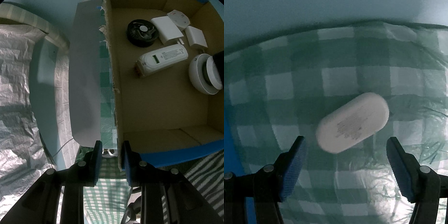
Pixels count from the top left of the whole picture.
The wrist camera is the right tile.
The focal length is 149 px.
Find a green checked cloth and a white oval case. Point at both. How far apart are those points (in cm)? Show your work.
Green checked cloth: at (436, 95), depth: about 14.6 cm
White oval case: at (352, 122), depth: about 12.9 cm
Difference across the image: about 9.9 cm
Depth difference = 14.6 - 12.9 = 1.7 cm
Total distance = sqrt(difference across the image^2 + depth difference^2) = sqrt(9.9^2 + 1.7^2) = 10.0 cm
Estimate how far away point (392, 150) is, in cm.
9.9
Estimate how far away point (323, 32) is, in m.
0.142
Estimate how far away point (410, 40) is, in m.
0.139
